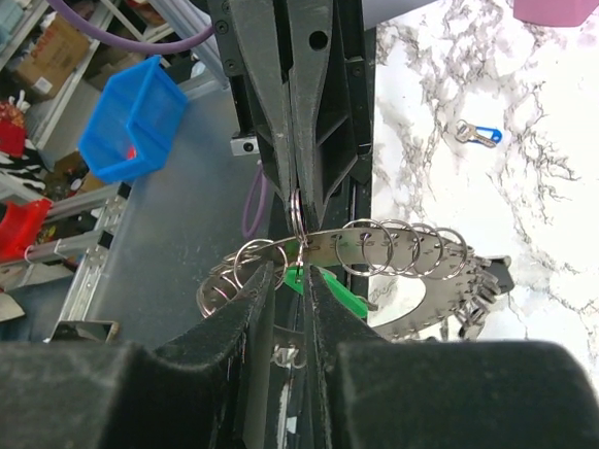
Which is further into the scene, the spot at pixel column 0, row 170 or the spot at pixel column 560, row 94?

spot at pixel column 0, row 170

Find which of the spot at pixel column 8, row 22 and the spot at pixel column 296, row 299 lies farther from the camera.

spot at pixel column 8, row 22

Which one is less deep in the scene, the spot at pixel column 28, row 69 or the spot at pixel column 17, row 221?

spot at pixel column 17, row 221

Please report the distance between the lens and the spot at pixel column 56, row 369. Measure in cm. Number only.

3.3

Could you tell me how far apart the spot at pixel column 8, row 22 and the spot at pixel column 17, row 221 really are (cm)? Number only.

152.6

